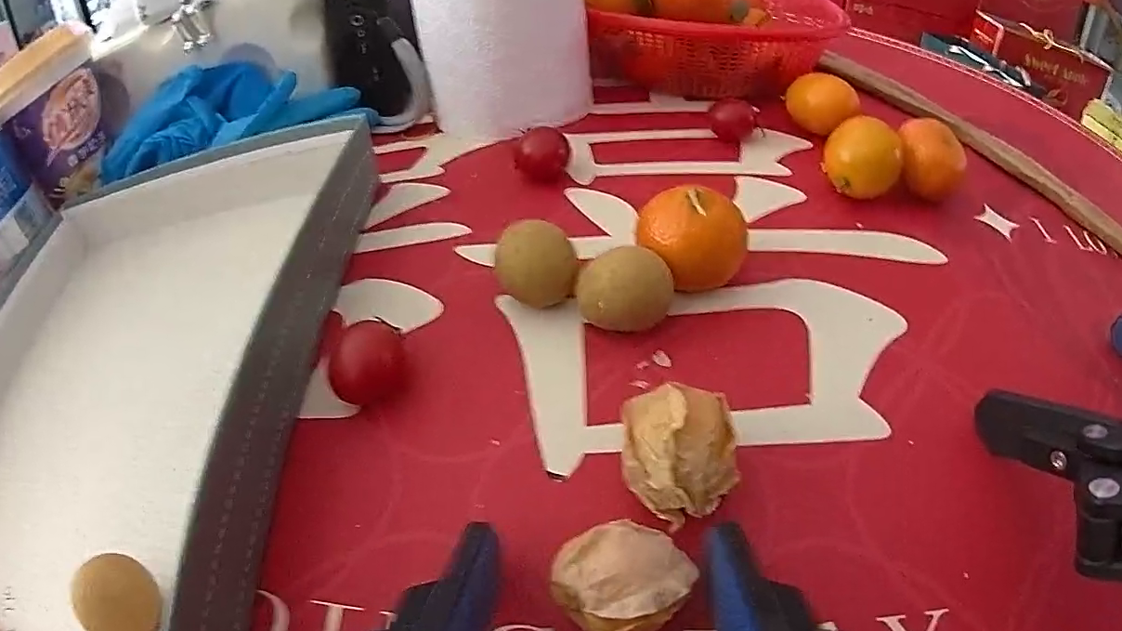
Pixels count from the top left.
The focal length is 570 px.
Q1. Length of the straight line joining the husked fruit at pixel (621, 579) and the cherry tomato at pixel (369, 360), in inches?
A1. The distance is about 3.6in.

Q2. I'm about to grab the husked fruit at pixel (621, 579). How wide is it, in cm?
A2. It measures about 2.6cm.

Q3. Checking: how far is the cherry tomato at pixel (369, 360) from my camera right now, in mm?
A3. 147mm from the camera.

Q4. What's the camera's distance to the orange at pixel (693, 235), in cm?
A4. Depth: 16.1cm.

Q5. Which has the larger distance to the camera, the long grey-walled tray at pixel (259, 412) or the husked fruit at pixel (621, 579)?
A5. Farther: the long grey-walled tray

